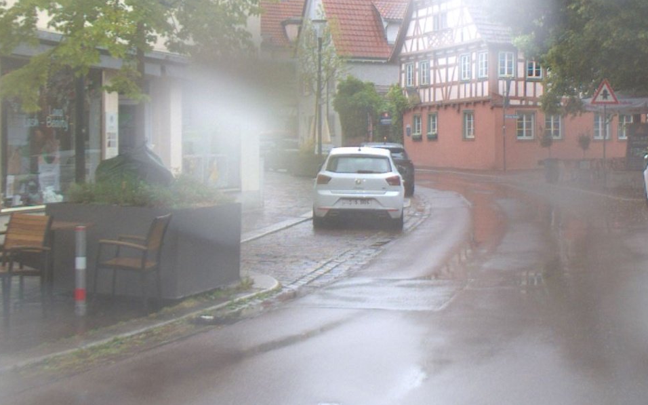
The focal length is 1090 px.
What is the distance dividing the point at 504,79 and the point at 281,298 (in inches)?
1500

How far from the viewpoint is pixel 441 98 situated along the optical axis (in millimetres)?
52402

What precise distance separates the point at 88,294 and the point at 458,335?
3423 mm

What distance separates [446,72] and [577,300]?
42275 mm

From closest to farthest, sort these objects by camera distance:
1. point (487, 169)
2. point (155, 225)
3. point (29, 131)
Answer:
point (155, 225)
point (29, 131)
point (487, 169)

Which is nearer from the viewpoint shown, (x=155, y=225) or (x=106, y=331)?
(x=106, y=331)

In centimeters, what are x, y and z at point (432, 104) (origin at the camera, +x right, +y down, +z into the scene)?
(536, -456, 5349)

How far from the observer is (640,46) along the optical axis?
24354 millimetres

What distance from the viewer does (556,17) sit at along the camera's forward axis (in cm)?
3153

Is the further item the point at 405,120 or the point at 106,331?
the point at 405,120

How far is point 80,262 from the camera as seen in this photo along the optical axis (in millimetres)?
10032

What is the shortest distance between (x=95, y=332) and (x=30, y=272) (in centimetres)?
81

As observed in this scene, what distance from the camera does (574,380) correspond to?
7.00m

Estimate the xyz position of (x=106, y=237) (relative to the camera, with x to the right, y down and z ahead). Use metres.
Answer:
(-1.98, 0.30, 10.14)

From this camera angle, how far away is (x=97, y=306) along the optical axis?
10.2 m

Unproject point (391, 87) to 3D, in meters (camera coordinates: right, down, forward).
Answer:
(3.52, -5.72, 56.71)

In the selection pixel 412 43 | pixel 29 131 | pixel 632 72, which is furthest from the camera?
pixel 412 43

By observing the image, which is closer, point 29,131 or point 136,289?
point 136,289

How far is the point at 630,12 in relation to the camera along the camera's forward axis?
24397 millimetres

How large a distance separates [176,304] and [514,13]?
22770 millimetres

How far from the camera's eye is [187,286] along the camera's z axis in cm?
1071

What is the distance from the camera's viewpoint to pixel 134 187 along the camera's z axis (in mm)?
11153

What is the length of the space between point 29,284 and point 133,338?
1412 mm
